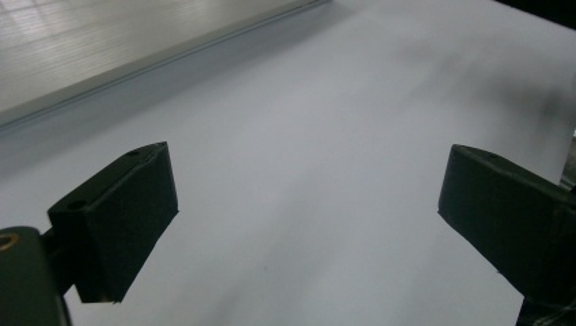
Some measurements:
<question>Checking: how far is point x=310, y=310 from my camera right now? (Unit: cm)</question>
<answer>15.0 cm</answer>
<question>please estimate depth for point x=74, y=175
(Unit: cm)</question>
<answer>17.9 cm</answer>
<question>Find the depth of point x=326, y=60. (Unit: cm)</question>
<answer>29.5 cm</answer>
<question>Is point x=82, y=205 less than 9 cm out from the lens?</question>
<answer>yes</answer>
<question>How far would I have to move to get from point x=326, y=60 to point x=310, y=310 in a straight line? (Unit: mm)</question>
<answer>231 mm</answer>
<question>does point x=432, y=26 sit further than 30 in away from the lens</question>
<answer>no</answer>
